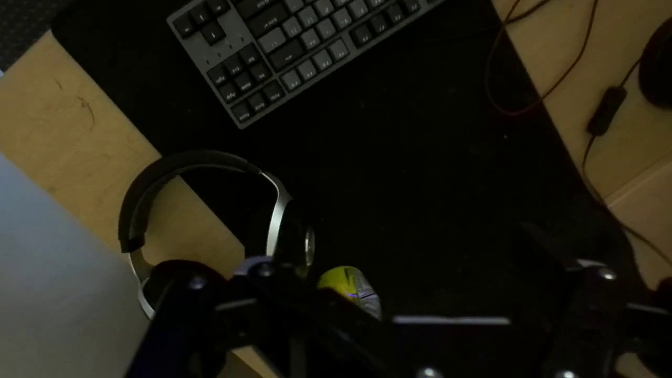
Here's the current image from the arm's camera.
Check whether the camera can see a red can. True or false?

False

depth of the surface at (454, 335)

3.6 inches

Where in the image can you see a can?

(344, 281)

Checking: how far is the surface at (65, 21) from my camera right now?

15.2 inches

